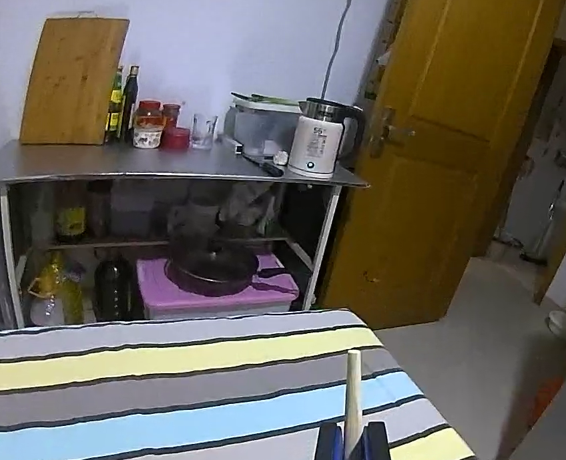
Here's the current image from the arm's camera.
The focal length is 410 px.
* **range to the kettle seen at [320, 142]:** 4 ft.
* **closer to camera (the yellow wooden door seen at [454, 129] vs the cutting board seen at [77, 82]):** The cutting board.
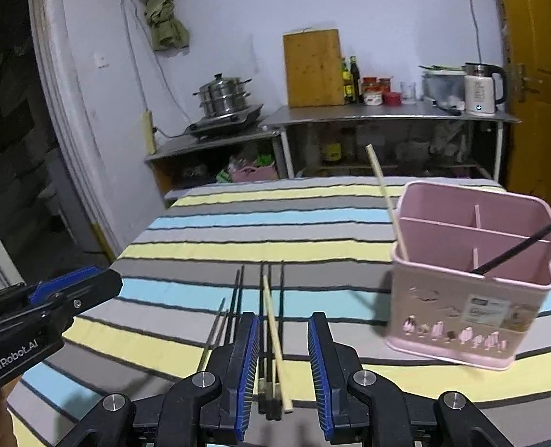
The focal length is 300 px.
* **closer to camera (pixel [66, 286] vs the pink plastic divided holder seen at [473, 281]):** Pixel [66, 286].
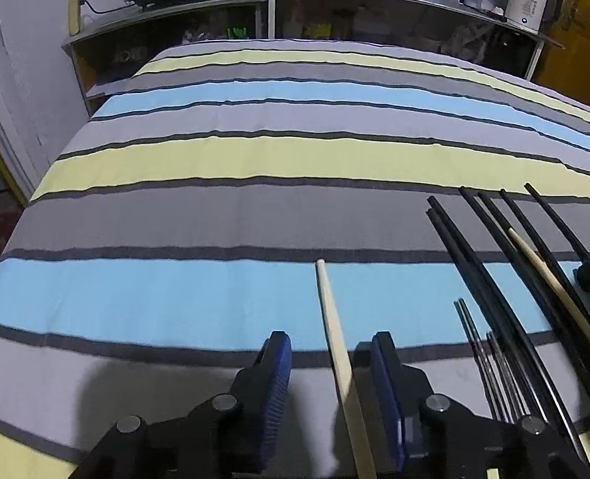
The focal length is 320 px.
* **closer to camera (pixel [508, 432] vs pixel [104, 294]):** Pixel [508, 432].
